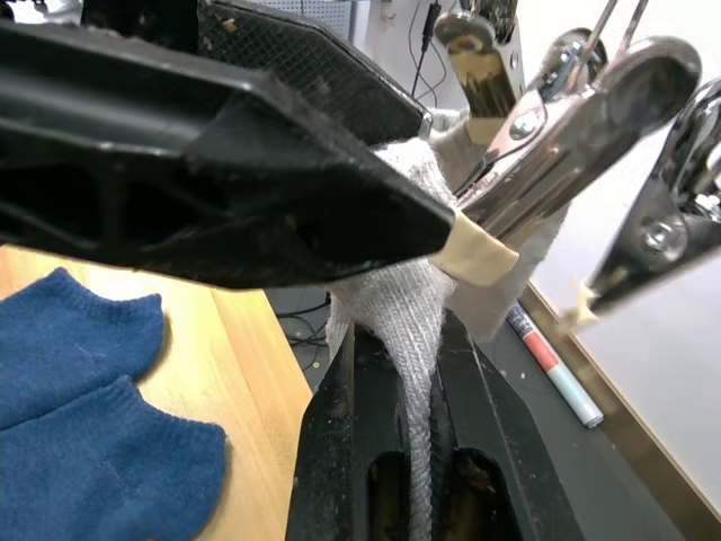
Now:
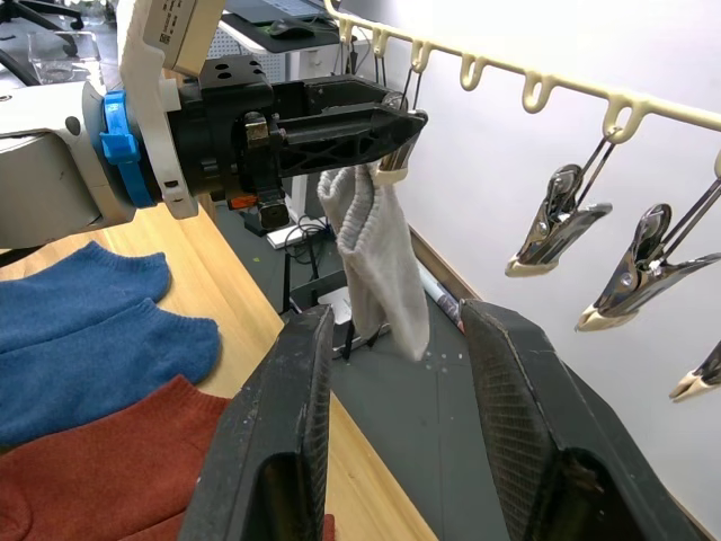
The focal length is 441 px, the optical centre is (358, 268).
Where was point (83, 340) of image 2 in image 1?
[12, 452]
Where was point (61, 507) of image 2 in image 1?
out of view
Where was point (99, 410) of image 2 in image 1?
out of view
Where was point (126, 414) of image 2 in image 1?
out of view
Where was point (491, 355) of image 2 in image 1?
on the gripper
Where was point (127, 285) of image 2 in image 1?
[100, 346]
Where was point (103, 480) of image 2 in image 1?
out of view
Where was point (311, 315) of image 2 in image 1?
on the gripper
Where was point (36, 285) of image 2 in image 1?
out of view
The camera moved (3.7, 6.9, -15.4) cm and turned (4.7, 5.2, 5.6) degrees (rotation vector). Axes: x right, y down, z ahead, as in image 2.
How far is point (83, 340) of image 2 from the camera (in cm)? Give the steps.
Match in image 1: (12, 452)
Lens distortion: small
Corrected for the turn = (12, 452) rotated by (-4.7, -5.2, -5.6) degrees = (-51, 553)
Parallax in y = 553 − 340 = 213 px
Pixels from centre = 553 − 268 = 285 px
Depth = (focal length × move down − pixels from centre × move ahead) / parallax = (441 × 6.9 − 285 × (-15.4)) / 213 = (3042.9 − (-4389)) / 213 = 7431.9 / 213 = 34.9 cm
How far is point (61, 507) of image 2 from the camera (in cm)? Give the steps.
Match in image 1: out of view, so can't triangulate
Estimated depth ≈ 26.4 cm
